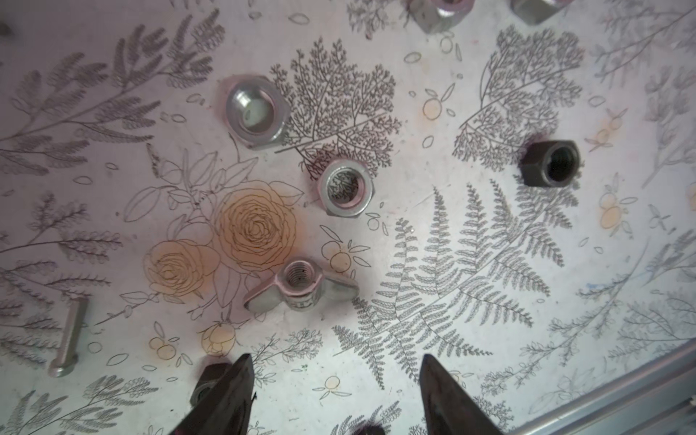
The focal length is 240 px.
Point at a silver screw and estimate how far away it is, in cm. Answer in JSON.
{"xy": [69, 337], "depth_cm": 11.2}
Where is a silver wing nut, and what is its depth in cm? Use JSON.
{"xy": [298, 286], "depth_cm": 11.2}
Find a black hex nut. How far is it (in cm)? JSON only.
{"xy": [551, 161], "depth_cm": 11.9}
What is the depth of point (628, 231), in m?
0.14
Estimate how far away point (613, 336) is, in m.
0.15
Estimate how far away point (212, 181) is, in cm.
11.0
